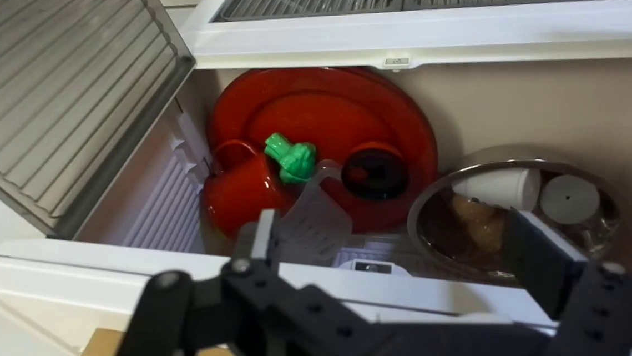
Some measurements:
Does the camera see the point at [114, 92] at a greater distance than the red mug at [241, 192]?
No.
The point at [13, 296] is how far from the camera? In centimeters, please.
Around 22.0 centimeters.
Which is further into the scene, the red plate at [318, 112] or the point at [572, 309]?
My answer is the red plate at [318, 112].
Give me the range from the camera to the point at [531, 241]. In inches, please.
The point at [531, 241] sits about 5.6 inches away.
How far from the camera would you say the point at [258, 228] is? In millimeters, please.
Depth: 140 millimeters.
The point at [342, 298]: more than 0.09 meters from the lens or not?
Yes.
